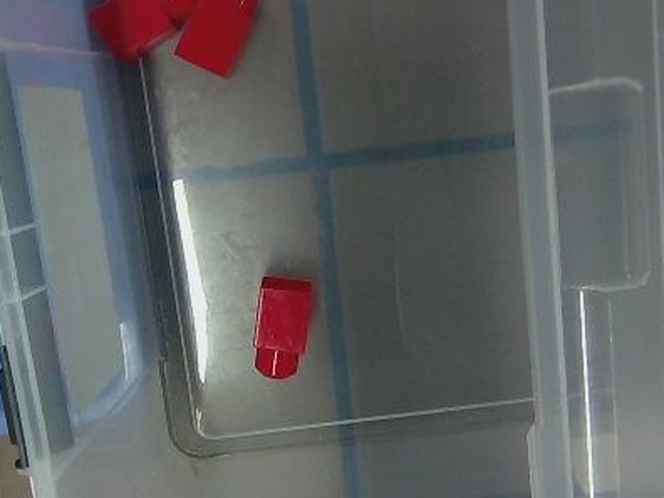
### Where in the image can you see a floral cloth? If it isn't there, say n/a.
n/a

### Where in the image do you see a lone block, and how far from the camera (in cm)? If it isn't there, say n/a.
(282, 327), 45.4 cm

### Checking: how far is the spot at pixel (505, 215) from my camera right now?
About 48.4 cm.

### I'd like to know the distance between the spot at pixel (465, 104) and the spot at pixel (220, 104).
About 14.7 cm.

